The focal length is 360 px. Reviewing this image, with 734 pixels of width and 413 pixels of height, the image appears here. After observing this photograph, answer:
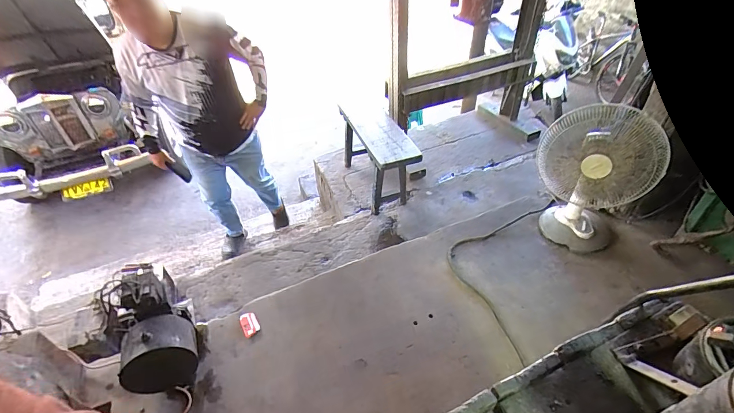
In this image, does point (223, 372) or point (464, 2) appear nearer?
point (223, 372)

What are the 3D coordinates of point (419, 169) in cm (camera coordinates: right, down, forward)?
(34.9, -24.9, 243.8)

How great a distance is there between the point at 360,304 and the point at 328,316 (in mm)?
136

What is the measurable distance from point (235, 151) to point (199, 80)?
18.14 inches

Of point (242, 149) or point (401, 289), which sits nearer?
point (401, 289)

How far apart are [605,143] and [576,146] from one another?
0.310ft

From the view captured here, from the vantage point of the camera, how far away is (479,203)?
2319 mm

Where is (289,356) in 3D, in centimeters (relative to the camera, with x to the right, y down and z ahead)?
(-28.6, 55.6, 135.5)

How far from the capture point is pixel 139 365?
3.720 ft

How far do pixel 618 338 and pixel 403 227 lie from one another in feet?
5.546

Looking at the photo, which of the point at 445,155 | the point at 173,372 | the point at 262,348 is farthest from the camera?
the point at 445,155

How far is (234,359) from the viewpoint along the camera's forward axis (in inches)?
52.51

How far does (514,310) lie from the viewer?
1.434m

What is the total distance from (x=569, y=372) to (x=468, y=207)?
1914 mm

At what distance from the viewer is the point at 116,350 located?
1488mm

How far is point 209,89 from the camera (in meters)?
1.622

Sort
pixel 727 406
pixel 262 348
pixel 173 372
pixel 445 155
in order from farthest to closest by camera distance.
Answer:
pixel 445 155, pixel 262 348, pixel 173 372, pixel 727 406

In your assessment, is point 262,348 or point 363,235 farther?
point 363,235

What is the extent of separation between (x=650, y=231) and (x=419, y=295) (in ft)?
3.732

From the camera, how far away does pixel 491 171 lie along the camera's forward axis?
2501mm

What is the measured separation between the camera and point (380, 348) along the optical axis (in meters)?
1.337

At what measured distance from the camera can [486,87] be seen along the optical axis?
2.456 meters

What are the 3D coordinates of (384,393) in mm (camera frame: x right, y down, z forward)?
(60, 641, 1253)
